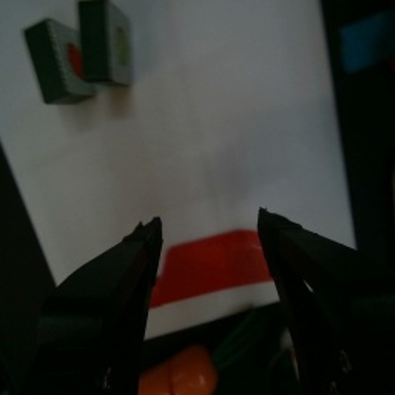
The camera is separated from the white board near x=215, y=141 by 7.5 in.
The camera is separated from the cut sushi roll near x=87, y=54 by 6.1 in.
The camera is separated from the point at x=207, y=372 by 8.4 in.
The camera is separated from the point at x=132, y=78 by 7.5 in.
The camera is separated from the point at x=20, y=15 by 7.6 in.
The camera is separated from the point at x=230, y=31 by 7.0 in.
